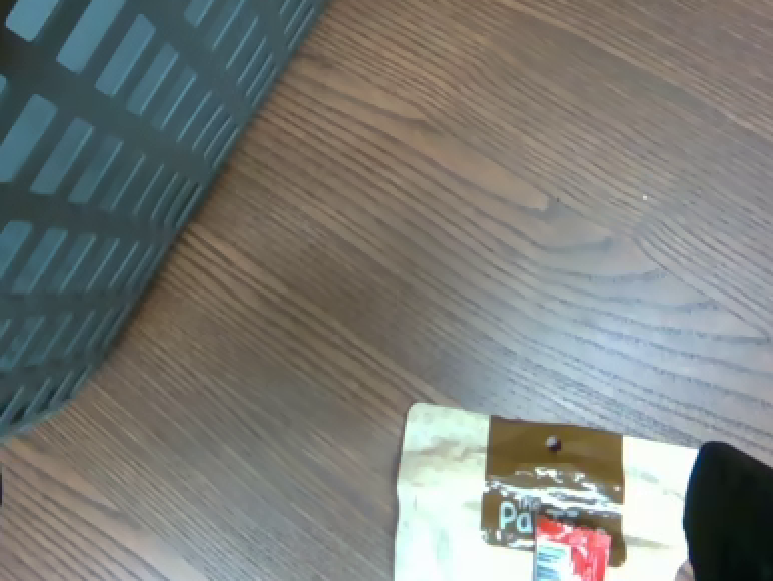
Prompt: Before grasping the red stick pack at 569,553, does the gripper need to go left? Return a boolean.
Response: False

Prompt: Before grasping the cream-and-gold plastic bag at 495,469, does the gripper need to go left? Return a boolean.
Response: False

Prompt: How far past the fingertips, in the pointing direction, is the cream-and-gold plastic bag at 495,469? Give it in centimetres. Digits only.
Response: 18.2

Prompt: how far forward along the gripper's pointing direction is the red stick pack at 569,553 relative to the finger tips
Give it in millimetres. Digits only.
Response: 145

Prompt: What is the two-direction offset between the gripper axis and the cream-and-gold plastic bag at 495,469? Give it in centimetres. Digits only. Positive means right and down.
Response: (8.3, 17.9)

